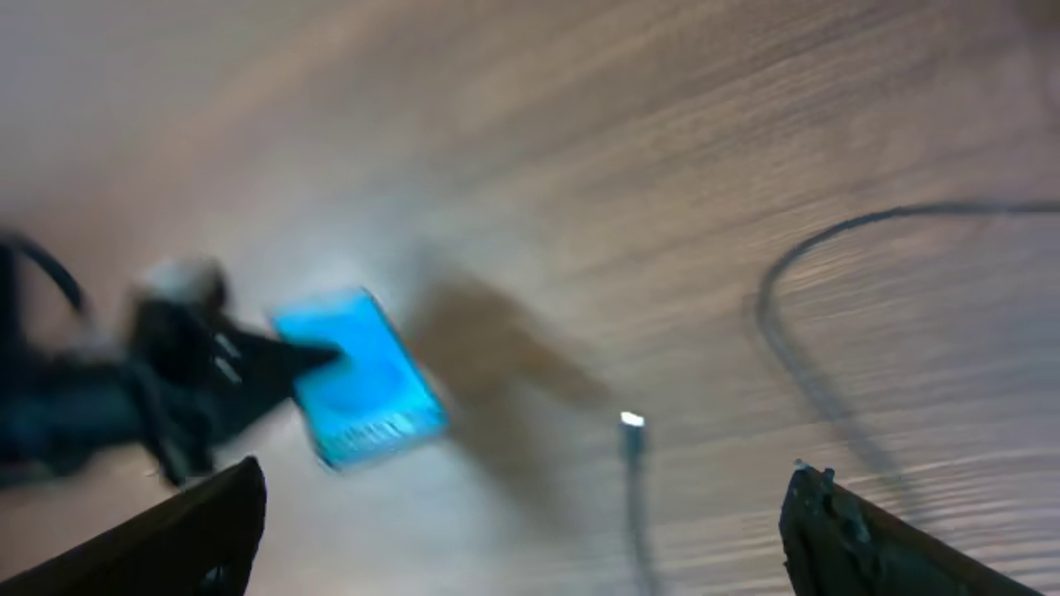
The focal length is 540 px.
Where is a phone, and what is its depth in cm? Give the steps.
Pixel: (360, 398)
Edges: (295, 398), (407, 353)
Size in pixels = √((407 - 295)² + (398 - 353)²) = 121 px
Real size ≈ 6.9 cm
Distance = focal length × real size / size in pixels = 540 × 6.9 / 121 = 30.8 cm
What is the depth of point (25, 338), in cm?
27.8
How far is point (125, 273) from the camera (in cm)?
60.4
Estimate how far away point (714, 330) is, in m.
0.362
